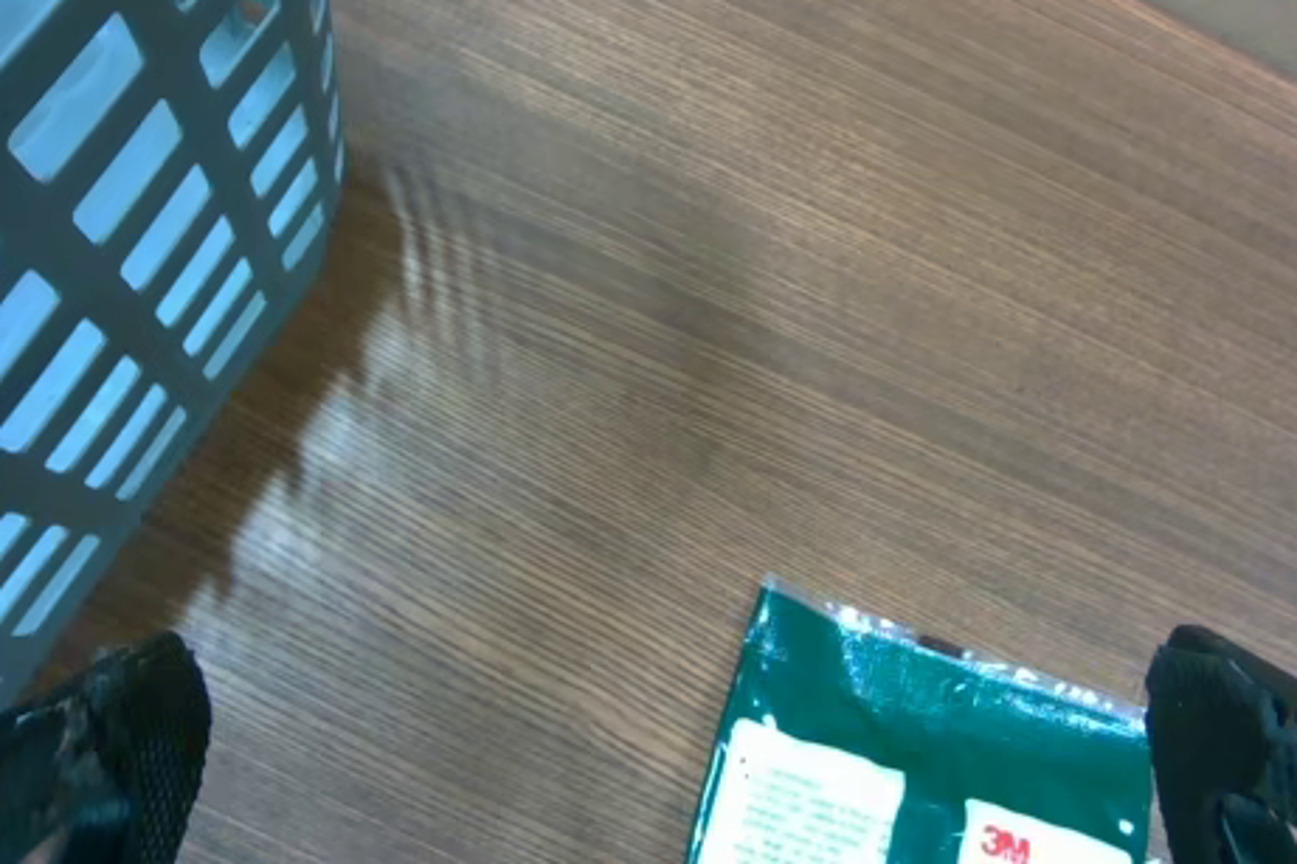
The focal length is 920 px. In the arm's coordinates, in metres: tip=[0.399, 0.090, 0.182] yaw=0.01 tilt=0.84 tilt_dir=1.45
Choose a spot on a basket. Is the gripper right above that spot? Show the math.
Basket: pixel (66, 142)
Where the gripper would land: (581, 700)
Error right in the picture ≈ -0.096 m
Error up in the picture ≈ 0.082 m
Picture right, in the arm's axes = (cos(yaw), sin(yaw)) = (cos(0.01), sin(0.01)) = (1.000, 0.010)
Picture up, in the arm's axes = (-sin(yaw), cos(yaw)) = (-0.010, 1.000)
Move = error right × picture right + error up × picture up = -0.096 × (1.000, 0.010) + 0.082 × (-0.010, 1.000) = (-0.097, 0.081) m
New position = tip + move = (0.399, 0.090) + (-0.097, 0.081) = (0.302, 0.171) m
Length of the move = √((-0.097)² + 0.081²) = 0.126 m
Lined up (within 0.02 m)? 0.126 ≥ 0.02, so no
